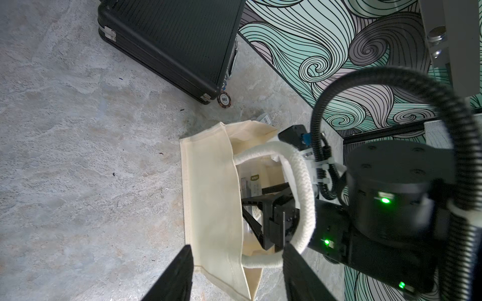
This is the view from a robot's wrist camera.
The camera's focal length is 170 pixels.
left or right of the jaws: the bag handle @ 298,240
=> Right.
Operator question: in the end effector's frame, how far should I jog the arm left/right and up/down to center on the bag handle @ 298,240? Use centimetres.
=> 5.5 cm to the right; 4.6 cm down.
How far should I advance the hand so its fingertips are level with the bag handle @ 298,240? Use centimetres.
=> Around 3.9 cm.
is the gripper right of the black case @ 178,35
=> Yes.
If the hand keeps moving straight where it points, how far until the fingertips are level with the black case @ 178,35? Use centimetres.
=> Around 30.4 cm.
